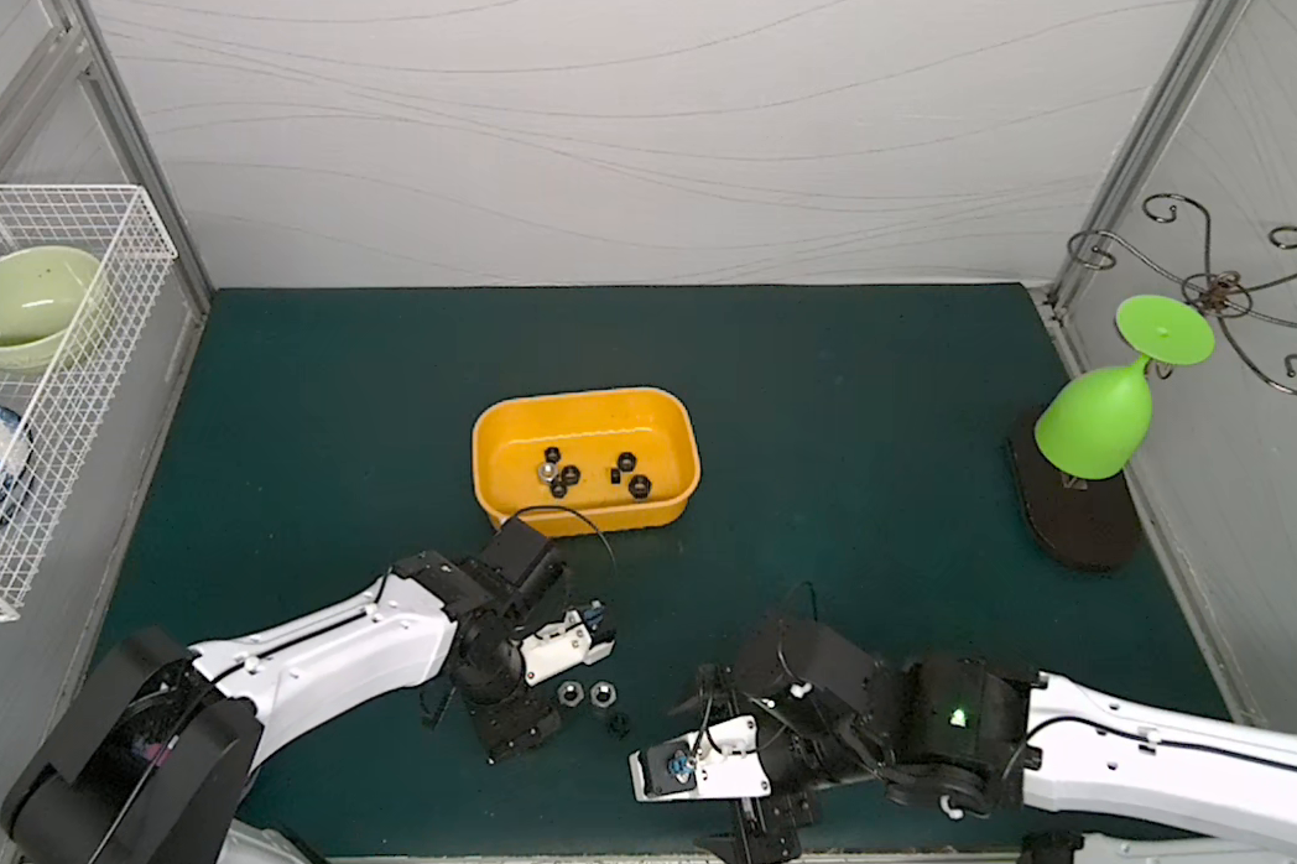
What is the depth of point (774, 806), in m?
0.634
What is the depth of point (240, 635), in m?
0.504
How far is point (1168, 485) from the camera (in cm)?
107.5
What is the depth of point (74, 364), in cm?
66.5
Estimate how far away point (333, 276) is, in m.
1.238
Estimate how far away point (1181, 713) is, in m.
0.502
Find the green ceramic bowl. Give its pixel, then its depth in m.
(11, 311), 0.732 m
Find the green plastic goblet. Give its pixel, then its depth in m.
(1094, 426), 0.801 m
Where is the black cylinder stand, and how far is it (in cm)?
(1092, 521), 100.1 cm
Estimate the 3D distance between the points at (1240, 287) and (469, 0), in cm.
77.6
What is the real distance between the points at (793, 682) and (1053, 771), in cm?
14.4
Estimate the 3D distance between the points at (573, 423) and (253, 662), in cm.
61.2
